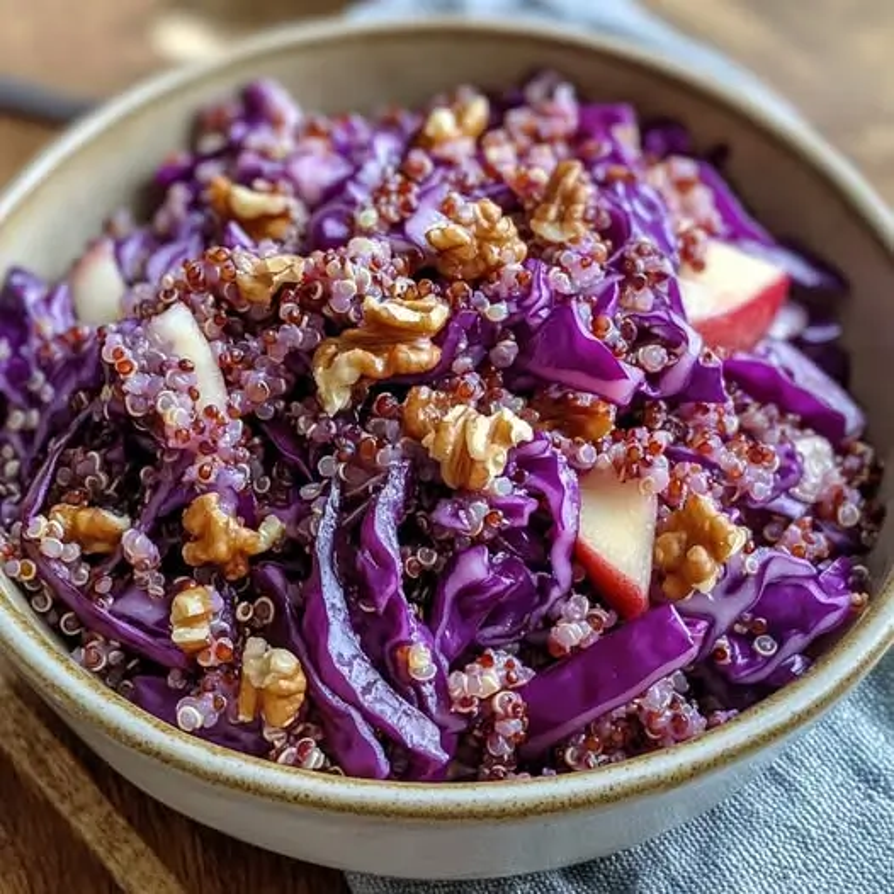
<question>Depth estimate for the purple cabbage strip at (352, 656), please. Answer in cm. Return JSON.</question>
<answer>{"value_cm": 41.5}</answer>
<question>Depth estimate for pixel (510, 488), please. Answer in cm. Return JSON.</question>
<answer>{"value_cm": 41.9}</answer>
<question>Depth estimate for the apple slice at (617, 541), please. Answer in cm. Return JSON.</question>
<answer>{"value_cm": 42.3}</answer>
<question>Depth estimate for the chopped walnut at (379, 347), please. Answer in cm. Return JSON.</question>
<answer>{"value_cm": 42.5}</answer>
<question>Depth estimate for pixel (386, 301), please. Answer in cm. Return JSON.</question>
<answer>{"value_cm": 42.7}</answer>
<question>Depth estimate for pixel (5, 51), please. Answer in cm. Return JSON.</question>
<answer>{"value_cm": 62.3}</answer>
